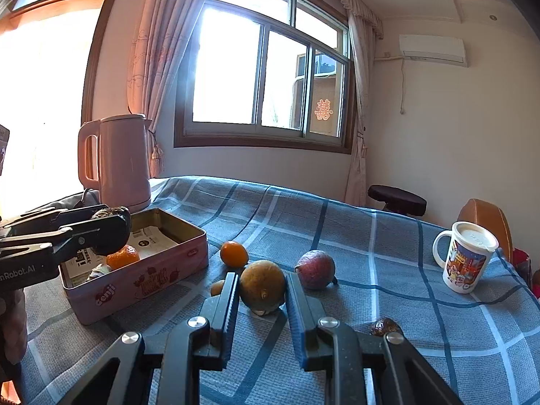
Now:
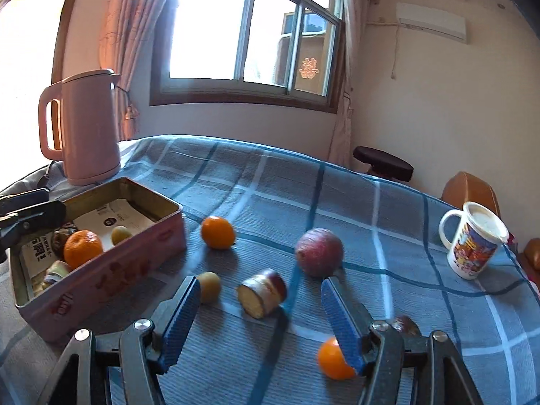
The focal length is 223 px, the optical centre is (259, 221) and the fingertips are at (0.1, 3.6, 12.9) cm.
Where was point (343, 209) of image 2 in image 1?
[342, 238]
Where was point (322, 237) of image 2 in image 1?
[316, 255]
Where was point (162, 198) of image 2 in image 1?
[189, 225]
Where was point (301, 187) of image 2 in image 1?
[306, 221]
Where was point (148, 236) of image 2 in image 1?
[178, 250]
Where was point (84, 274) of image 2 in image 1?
[125, 272]
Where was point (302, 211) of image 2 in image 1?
[306, 241]
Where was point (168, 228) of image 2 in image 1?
[195, 247]
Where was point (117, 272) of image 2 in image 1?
[152, 275]
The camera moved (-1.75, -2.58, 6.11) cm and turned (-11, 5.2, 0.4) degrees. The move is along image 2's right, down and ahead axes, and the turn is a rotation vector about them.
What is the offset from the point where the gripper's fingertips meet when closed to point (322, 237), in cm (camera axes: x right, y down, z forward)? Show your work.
Same point in image 1: (316, 255)
Lens distortion: small
Corrected for the turn = (316, 255) rotated by (11, -5.2, -0.4) degrees = (294, 211)
Shift in x = 294 - 322 = -28 px
Pixels from centre = 294 - 259 = 35 px
Depth = (focal length * move right - pixels from centre * move ahead) / shift = (223 * (-1.75) - 35 * 6.11) / (-28) = (-390.25 - 213.85) / (-28) = -604.1 / (-28) = 21.6 cm
Right of the camera ≈ 6.3 cm
Down from the camera ≈ 1.5 cm
Offset = (right, down, depth) - fingertips = (6.3, 1.5, 21.6) - (0.1, 3.6, 12.9) = (6.2, -2.1, 8.7) cm
Between the fingers? no
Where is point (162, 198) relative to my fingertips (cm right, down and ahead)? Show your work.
Same point in image 1: (189, 225)
Lens distortion: too large to triangulate
Estimated depth ≈ 24.1 cm
Right of the camera ≈ -11.3 cm
Down from the camera ≈ -2.7 cm
Offset = (right, down, depth) - fingertips = (-11.3, -2.7, 24.1) - (0.1, 3.6, 12.9) = (-11.4, -6.3, 11.2) cm
Between the fingers? no
